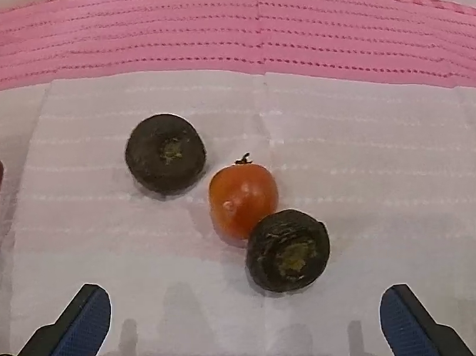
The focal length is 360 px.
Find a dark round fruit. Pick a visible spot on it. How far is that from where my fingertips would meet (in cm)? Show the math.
Where the fingertips would meet: at (244, 282), depth: about 13.1 cm
Dark round fruit: at (288, 248), depth: about 14.3 cm
Ahead = object depth - fingertip depth = 14.3 - 13.1 = 1.2 cm
Right of the fingertips: about 1.7 cm
Down from the fingertips: about -1.0 cm
Distance = sqrt(ahead^2 + right^2 + down^2) = sqrt(1.2^2 + 1.7^2 + (-1.0)^2) = 2.3 cm
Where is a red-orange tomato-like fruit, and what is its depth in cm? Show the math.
Position in the image: (242, 190)
Edges: (214, 223), (267, 170)
Apparent size = sqrt((267 - 214)^2 + (223 - 170)^2) = 75 px
Real size: about 3.4 cm
Depth = focal length * real size / apparent size = 360 * 3.4 / 75 = 16.3 cm
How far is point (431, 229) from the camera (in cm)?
17.5
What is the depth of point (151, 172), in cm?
16.8
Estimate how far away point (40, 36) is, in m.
0.273
